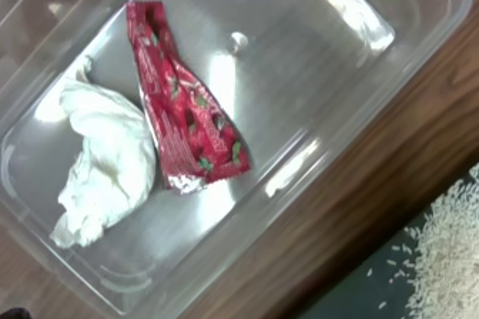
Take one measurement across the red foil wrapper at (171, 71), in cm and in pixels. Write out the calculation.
Actual size ≈ 12.8 cm
Edges: (147, 2), (211, 182)
Apparent size = √((211 - 147)² + (182 - 2)²) = 191 px
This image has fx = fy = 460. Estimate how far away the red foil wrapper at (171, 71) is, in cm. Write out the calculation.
Depth = focal length × actual size / apparent size = 460 × 12.8 / 191 = 30.8 cm
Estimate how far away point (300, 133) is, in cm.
33.7
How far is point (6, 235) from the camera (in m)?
0.35
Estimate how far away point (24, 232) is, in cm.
35.1
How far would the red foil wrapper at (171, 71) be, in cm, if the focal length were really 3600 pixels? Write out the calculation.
Depth = focal length × actual size / apparent size = 3600 × 12.8 / 191 = 241.3 cm
